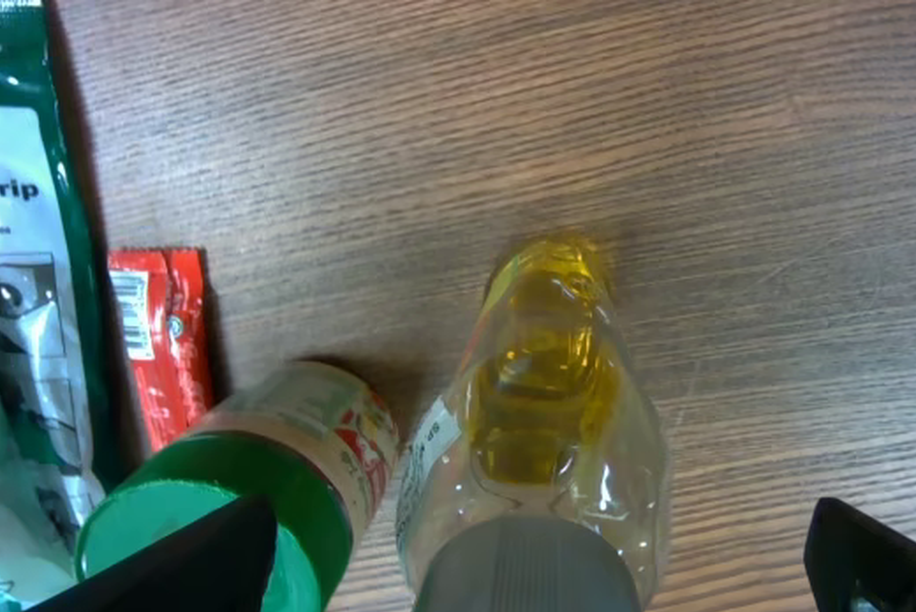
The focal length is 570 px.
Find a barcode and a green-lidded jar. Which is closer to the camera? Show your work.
Barcode: pixel (129, 281), depth ≈ 20.5 cm
Green-lidded jar: pixel (293, 443), depth ≈ 16.5 cm
Depths: 16.5 < 20.5
Closer: green-lidded jar
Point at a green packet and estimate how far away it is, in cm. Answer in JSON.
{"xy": [43, 327], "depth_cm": 20.3}
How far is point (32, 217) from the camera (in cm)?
19.5
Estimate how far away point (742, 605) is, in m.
0.249
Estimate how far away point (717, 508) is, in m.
0.235
